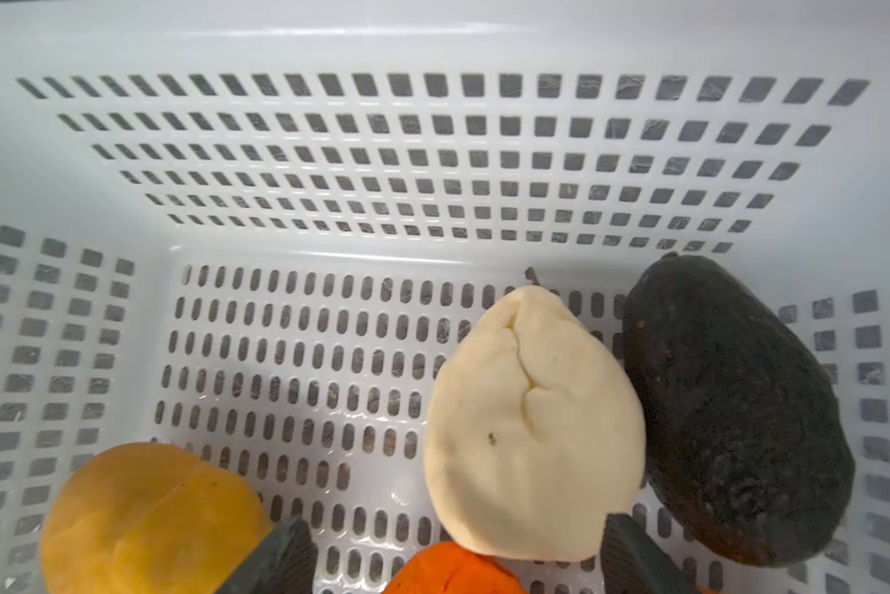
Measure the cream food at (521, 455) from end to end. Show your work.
Physical size: about 7.2 cm
Edges: (455, 542), (606, 348)
Size in pixels = sqrt((606 - 455)^2 + (542 - 348)^2) = 246 px
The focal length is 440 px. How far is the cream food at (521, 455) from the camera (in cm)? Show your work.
Depth = focal length * physical size / size in pixels = 440 * 7.2 / 246 = 12.9 cm
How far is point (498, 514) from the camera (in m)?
0.12
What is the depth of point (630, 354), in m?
0.15
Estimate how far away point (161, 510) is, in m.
0.14
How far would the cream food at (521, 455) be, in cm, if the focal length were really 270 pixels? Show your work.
Depth = focal length * physical size / size in pixels = 270 * 7.2 / 246 = 7.9 cm
